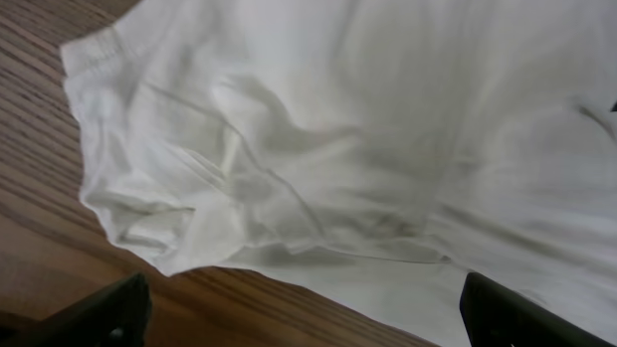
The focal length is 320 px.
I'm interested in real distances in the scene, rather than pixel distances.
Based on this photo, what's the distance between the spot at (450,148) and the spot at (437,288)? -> 120 mm.
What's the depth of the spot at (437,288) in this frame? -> 247 mm.
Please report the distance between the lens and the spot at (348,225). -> 212 mm.
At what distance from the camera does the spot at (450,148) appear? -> 188 mm.
